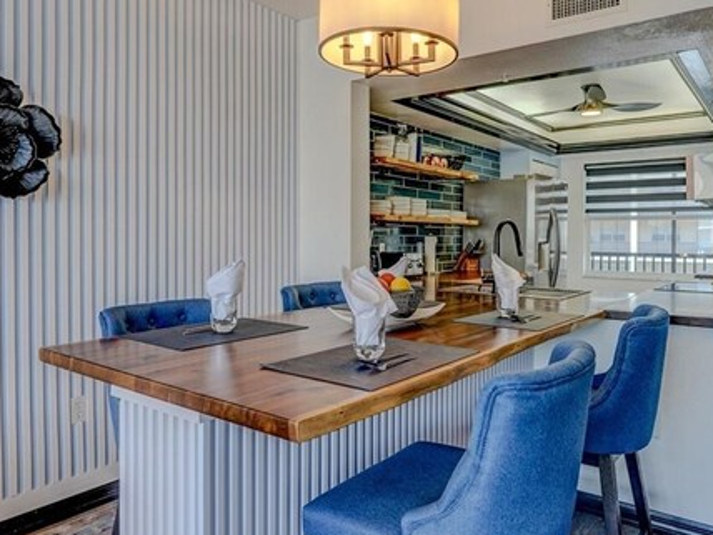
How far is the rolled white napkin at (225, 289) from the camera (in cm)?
181.6
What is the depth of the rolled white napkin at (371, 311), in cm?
140.4
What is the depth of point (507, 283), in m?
2.141
